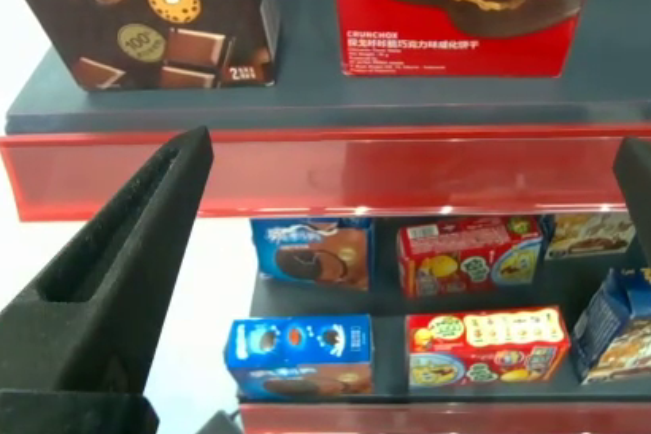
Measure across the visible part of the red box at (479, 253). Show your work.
Actual size ≈ 14.4 cm
Opposite edges: (399, 260), (540, 249)
Size in pixels = sqrt((540 - 399)^2 + (260 - 249)^2) = 141 px
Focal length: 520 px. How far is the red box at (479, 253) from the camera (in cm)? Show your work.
Depth = focal length * actual size / size in pixels = 520 * 14.4 / 141 = 53.1 cm
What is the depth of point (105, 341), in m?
0.08
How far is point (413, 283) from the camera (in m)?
0.54
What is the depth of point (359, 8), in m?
0.19
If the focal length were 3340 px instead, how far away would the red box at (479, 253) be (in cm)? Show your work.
Depth = focal length * actual size / size in pixels = 3340 * 14.4 / 141 = 341.1 cm
